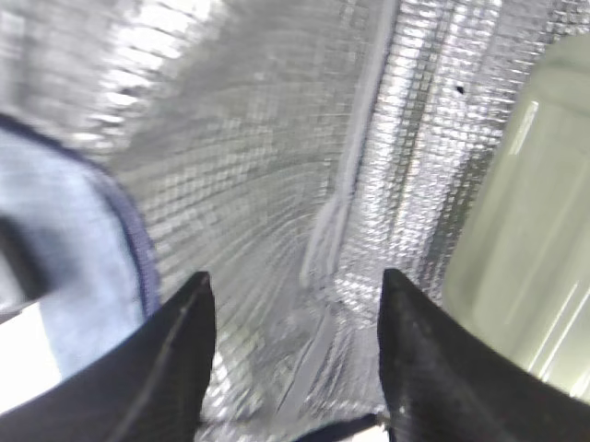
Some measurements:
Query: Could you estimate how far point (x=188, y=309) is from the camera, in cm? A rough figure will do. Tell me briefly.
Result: Estimated at 10cm.
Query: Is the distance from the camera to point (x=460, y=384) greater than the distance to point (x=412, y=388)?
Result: no
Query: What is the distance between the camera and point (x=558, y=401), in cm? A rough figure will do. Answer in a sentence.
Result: The camera is 6cm from point (x=558, y=401).
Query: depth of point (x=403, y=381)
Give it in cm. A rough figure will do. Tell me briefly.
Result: Maybe 10cm.
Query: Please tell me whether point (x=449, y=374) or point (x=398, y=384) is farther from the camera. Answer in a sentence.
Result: Point (x=398, y=384) sits farther back.
